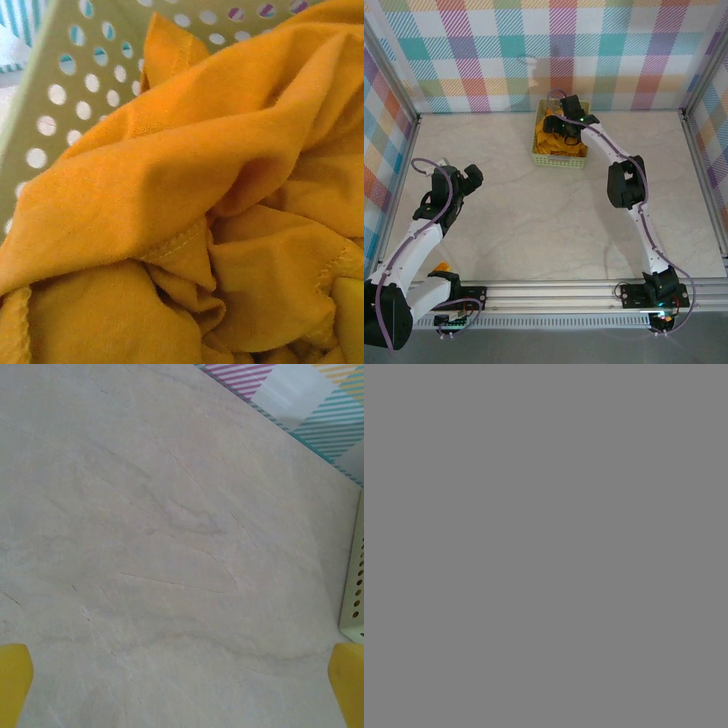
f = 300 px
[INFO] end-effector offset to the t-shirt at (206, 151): 0.1 cm right, 4.8 cm up and 0.2 cm back.
